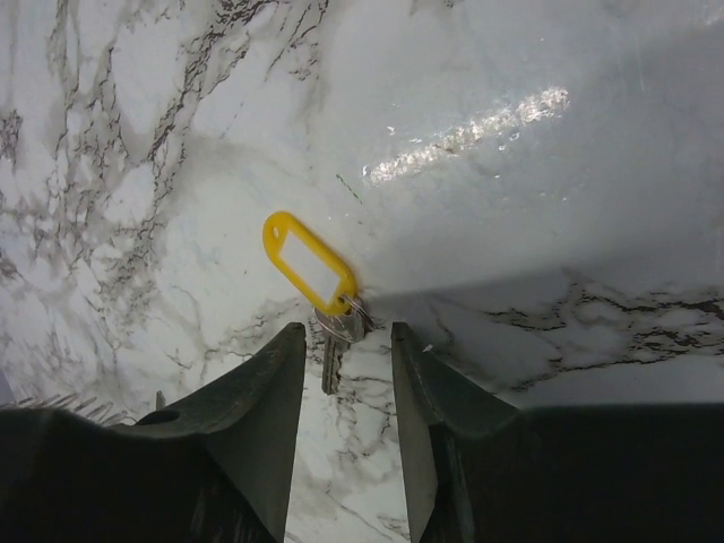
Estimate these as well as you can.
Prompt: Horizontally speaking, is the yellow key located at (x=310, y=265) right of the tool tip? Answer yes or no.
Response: No.

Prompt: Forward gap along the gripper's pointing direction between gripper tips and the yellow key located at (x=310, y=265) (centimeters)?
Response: ~3.0 centimeters.

